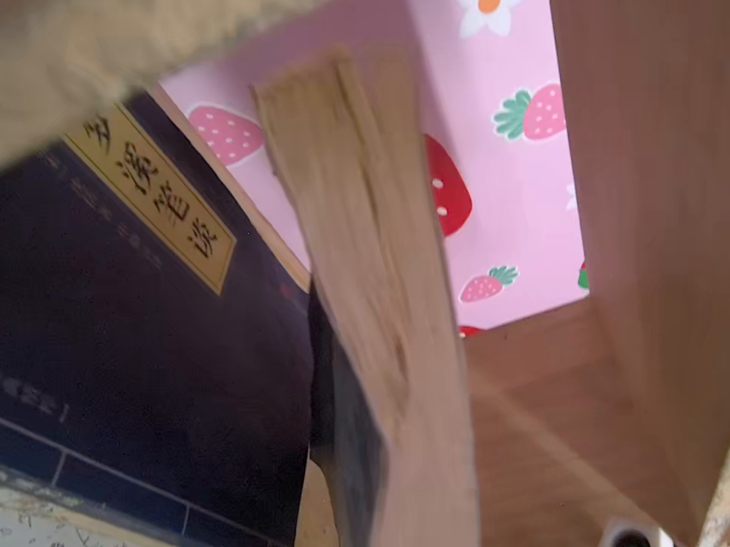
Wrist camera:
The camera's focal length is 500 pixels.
Operator: Which has the lower depth value, the point at 472,147 or the point at 169,151?
Robot: point at 169,151
Operator: What's the z-distance of the point at 154,369 from the camera in m? Number only.
Robot: 0.176
Operator: Depth reading at the point at 706,537 in m? Number only.
Robot: 0.267
Operator: Can you tell how far the point at 88,457 is from the camera in m? Number only.
Robot: 0.148
Operator: What's the depth of the point at 477,110 in this frame in m? Number only.
Robot: 0.492
Operator: I want to know how far the point at 262,540 is from the camera. Use m. Number only.
Robot: 0.205
